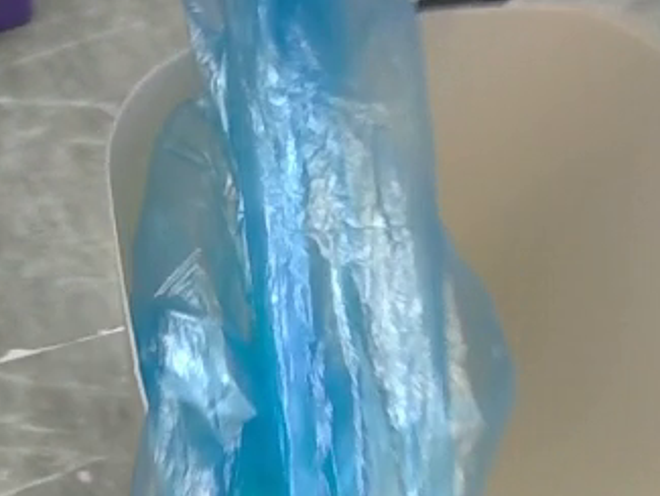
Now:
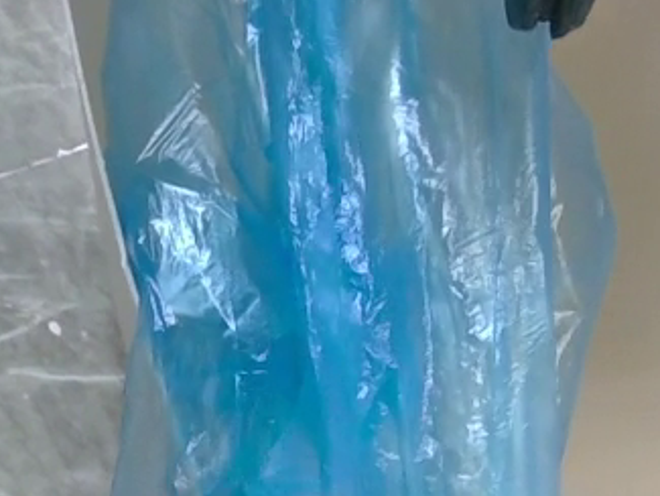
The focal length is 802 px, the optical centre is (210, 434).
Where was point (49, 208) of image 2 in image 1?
[89, 376]
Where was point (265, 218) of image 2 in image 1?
[244, 343]
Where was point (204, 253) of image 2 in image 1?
[196, 358]
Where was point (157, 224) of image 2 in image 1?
[164, 337]
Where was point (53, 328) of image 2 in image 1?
[83, 476]
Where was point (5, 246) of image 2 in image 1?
[48, 405]
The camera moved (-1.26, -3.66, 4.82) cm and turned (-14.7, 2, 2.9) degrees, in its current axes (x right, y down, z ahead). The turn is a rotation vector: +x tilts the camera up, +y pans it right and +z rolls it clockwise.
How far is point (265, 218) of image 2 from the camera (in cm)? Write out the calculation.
In image 1: (244, 343)
Lens distortion: small
Without the rotation = (244, 343) rotated by (14.7, -2, -2.9) degrees = (207, 123)
Parallax in y = 123 − 218 = -95 px
Pixels from centre = 123 − 434 = -311 px
Depth = (focal length × move down − pixels from centre × move ahead) ÷ parallax = (802 × (-3.66) − (-311) × 4.82) ÷ (-95) = (-2935.32 − (-1499.02)) ÷ (-95) = -1436.3 ÷ (-95) = 15.1 cm
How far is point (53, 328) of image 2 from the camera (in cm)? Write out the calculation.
In image 1: (83, 476)
Lens distortion: small
Without the rotation = (83, 476) rotated by (14.7, -2, -2.9) degrees = (48, 275)
Parallax in y = 275 − 328 = -53 px
Pixels from centre = 275 − 434 = -159 px
Depth = (focal length × move down − pixels from centre × move ahead) ÷ parallax = (802 × (-3.66) − (-159) × 4.82) ÷ (-53) = (-2935.32 − (-766.38)) ÷ (-53) = -2168.94 ÷ (-53) = 40.9 cm
